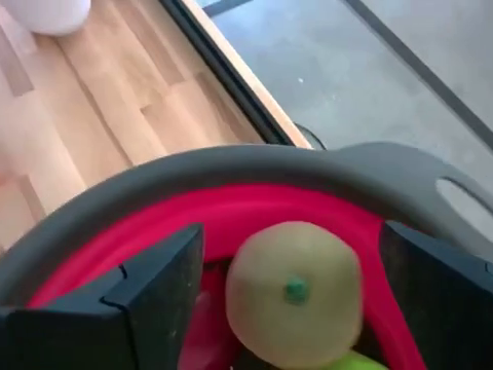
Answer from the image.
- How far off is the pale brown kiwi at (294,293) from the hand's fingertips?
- Close to 1.7 centimetres.
